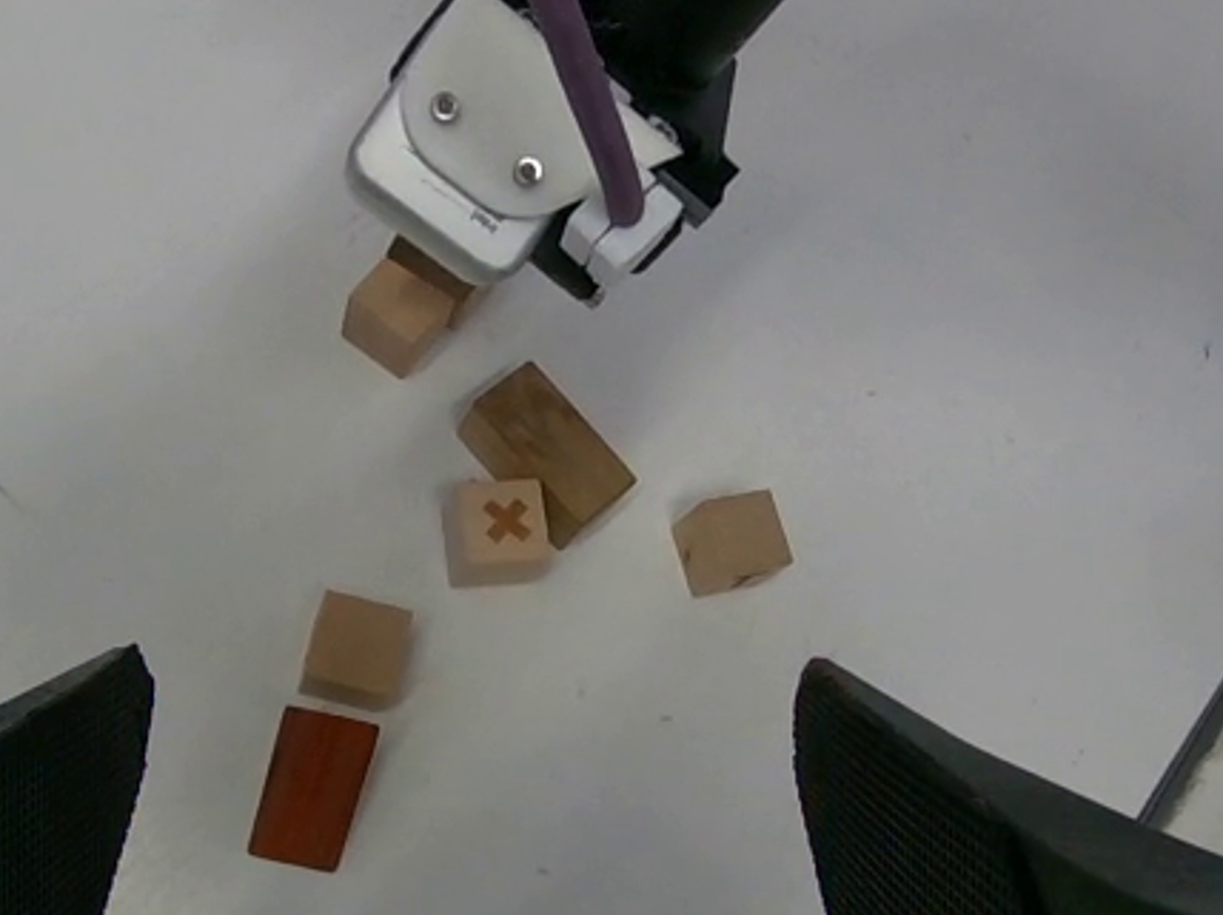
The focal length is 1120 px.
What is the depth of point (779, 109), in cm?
51.7
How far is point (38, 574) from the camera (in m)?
0.369
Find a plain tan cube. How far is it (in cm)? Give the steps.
Location: (731, 540)
Edge pixels: (679, 557), (783, 526)
Apparent span = √((783 - 679)² + (557 - 526)²) = 109 px
Real span ≈ 4.0 cm
Distance = focal length × real span / apparent span = 1120 × 4.0 / 109 = 41.1 cm
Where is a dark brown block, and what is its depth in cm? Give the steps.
Location: (320, 748)
Edge pixels: (268, 778), (357, 801)
Apparent span = √((357 - 268)² + (801 - 778)²) = 92 px
Real span ≈ 2.9 cm
Distance = focal length × real span / apparent span = 1120 × 2.9 / 92 = 35.3 cm
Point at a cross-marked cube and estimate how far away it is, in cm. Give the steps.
Location: (497, 534)
Edge pixels: (494, 483), (502, 583)
Apparent span = √((502 - 494)² + (583 - 483)²) = 100 px
Real span ≈ 3.5 cm
Distance = focal length × real span / apparent span = 1120 × 3.5 / 100 = 39.2 cm
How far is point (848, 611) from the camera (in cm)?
44.2
